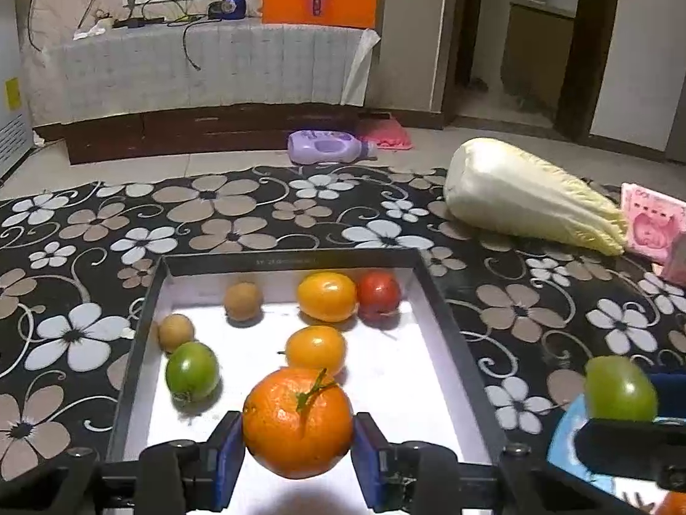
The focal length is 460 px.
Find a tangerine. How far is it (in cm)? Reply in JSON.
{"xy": [298, 425], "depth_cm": 14.1}
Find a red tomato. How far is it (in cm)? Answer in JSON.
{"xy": [380, 294], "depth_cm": 29.2}
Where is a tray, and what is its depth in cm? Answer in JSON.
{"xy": [411, 372], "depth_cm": 27.4}
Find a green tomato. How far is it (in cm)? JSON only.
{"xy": [619, 389], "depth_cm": 11.7}
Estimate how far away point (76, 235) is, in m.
0.39
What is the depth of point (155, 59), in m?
1.41
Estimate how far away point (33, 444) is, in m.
0.23
